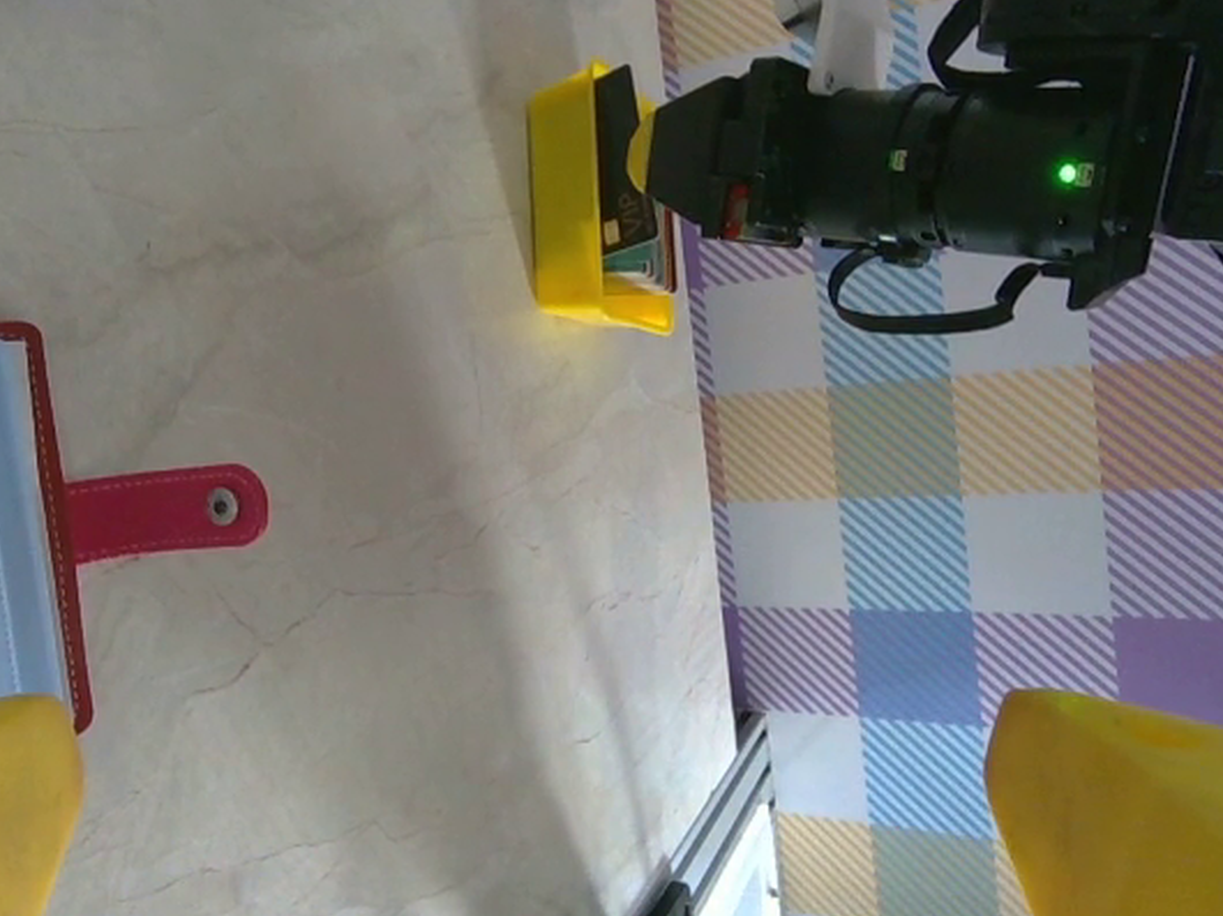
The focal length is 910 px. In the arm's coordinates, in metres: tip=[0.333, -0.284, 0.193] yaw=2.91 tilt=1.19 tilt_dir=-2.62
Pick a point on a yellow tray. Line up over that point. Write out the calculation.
Yellow tray: pixel (573, 287)
Where the gripper would land: left of the image
Offset right in the image ≈ 0.293 m
Offset up in the image ≈ 0.170 m
Image right, in the arm's axes = (cos(yaw), sin(yaw)) = (cos(2.91), sin(2.91)) = (-0.973, 0.230)
Image up, in the arm's axes = (-sin(yaw), cos(yaw)) = (-0.230, -0.973)
Move = offset right × image right + offset up × image up = 0.293 × (-0.973, 0.230) + 0.170 × (-0.230, -0.973) = (-0.324, -0.098) m
New position = tip + move = (0.333, -0.284) + (-0.324, -0.098) = (0.009, -0.382) m
Distance to move = √((-0.324)² + (-0.098)²) = 0.338 m
Lined up before the move (within 0.02 m)? 0.338 ≥ 0.02, so no
